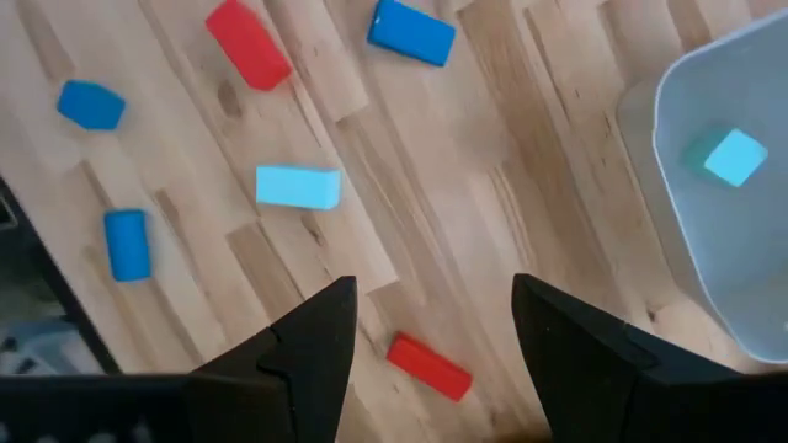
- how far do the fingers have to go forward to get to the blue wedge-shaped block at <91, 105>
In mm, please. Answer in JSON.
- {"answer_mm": 252}
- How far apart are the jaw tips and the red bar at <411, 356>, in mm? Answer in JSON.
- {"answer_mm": 261}
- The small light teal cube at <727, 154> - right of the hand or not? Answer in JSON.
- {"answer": true}
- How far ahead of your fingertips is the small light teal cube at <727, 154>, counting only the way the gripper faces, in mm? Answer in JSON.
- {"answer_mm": 169}
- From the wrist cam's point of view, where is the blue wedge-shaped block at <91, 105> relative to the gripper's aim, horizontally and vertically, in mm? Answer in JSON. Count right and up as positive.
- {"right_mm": -274, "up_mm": 31}
